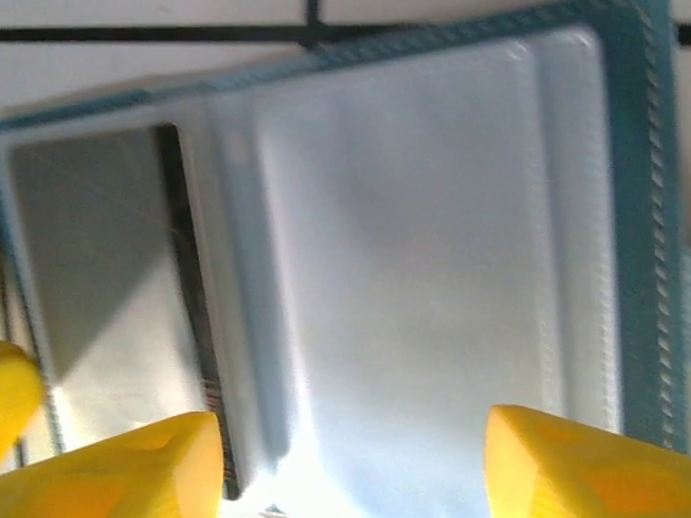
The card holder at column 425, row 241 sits 101 millimeters from the camera.
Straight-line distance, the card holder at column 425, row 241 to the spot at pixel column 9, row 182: 104 millimeters.
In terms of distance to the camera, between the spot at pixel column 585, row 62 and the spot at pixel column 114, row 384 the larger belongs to the spot at pixel column 114, row 384.
